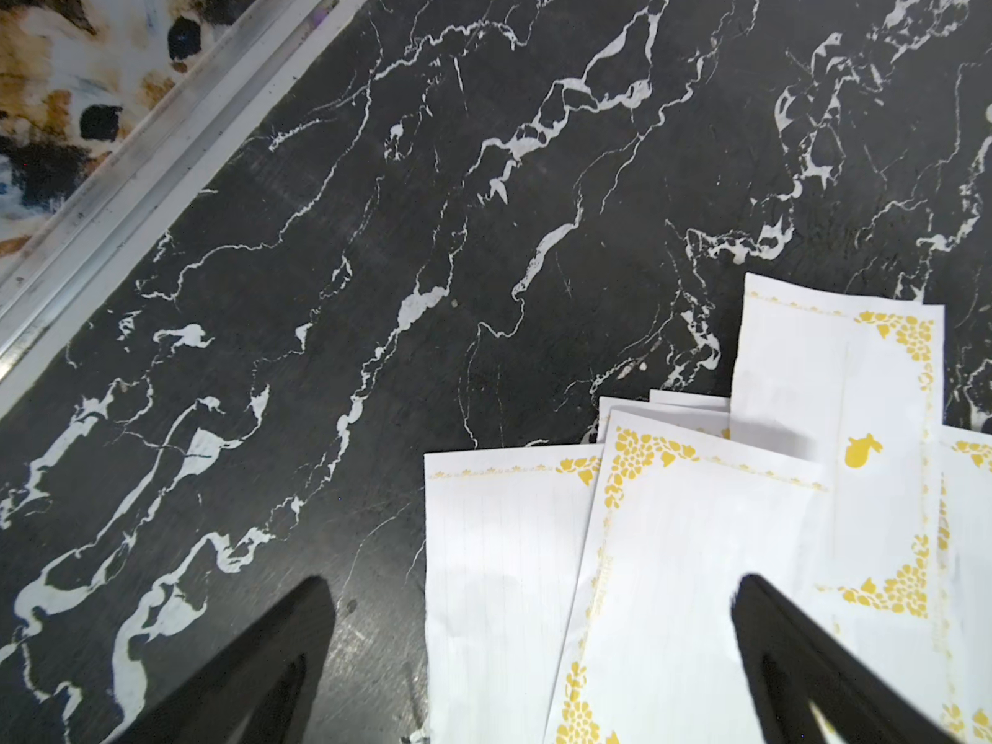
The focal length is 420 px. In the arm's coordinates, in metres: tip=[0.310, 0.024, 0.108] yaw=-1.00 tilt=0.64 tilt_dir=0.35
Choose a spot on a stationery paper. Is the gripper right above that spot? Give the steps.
Stationery paper: pixel (508, 500)
Spot straight below the gripper: (500, 516)
Error right in the picture: about 0.003 m
Error up in the picture: about 0.007 m
Picture right, in the arm's axes = (cos(yaw), sin(yaw)) = (cos(-1.00), sin(-1.00)) = (0.540, -0.841)
Picture up, in the arm's axes = (-sin(yaw), cos(yaw)) = (0.841, 0.540)
Move = error right * picture right + error up * picture up = 0.003 * (0.540, -0.841) + 0.007 * (0.841, 0.540) = (0.008, 0.001) m
Goal = tip + move = (0.310, 0.024) + (0.008, 0.001) = (0.318, 0.025) m
Distance to move = sqrt(0.008^2 + 0.001^2) = 0.008 m
Lined up (within 0.02 m)? 0.008 < 0.02, so yes
